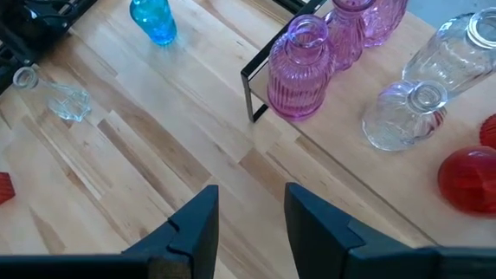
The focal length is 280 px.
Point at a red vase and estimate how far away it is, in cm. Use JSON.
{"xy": [467, 178], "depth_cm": 25.4}
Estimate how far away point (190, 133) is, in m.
0.502
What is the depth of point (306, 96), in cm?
26.6
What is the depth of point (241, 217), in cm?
45.6
